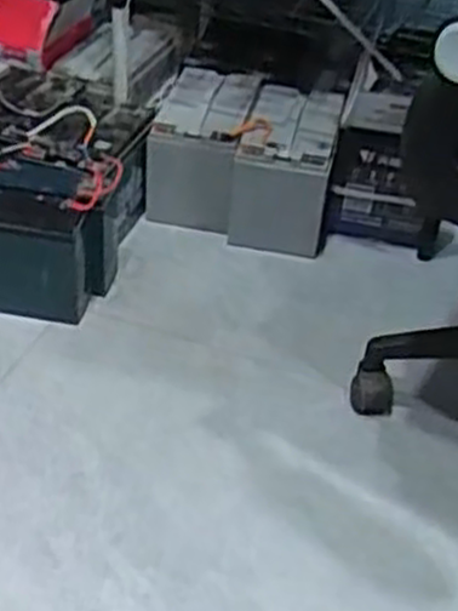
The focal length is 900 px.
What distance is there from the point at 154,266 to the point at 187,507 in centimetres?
46.4

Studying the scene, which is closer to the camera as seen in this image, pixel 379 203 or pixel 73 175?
pixel 73 175

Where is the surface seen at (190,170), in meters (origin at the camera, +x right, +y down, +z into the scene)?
(-0.064, -0.219, 1.488)

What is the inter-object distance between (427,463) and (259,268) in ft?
1.514

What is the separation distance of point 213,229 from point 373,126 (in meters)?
0.309

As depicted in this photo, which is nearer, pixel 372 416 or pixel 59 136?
pixel 372 416

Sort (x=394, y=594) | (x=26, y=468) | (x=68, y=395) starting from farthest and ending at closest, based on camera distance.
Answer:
1. (x=68, y=395)
2. (x=26, y=468)
3. (x=394, y=594)

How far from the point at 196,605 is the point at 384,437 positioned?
0.357 metres

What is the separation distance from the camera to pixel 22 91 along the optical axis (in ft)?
5.116

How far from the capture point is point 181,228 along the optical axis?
154.4 centimetres

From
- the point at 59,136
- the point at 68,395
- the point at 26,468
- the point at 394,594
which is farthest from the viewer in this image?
the point at 59,136

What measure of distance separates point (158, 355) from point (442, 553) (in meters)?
0.480

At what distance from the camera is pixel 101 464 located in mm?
1134

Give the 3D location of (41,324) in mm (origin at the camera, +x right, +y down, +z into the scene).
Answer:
(-276, 28, 1310)

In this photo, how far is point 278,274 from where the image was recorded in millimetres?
1466

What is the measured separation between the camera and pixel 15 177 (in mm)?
1325

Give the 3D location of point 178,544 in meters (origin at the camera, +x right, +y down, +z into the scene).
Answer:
(-0.059, 0.280, 1.030)

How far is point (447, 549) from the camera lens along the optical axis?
104.3cm

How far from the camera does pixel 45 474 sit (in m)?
1.106

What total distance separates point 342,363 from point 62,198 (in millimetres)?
463

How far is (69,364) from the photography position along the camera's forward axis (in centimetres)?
127.4

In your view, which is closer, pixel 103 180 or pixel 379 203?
pixel 103 180

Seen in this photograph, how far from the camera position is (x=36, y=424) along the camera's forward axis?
1.176 m
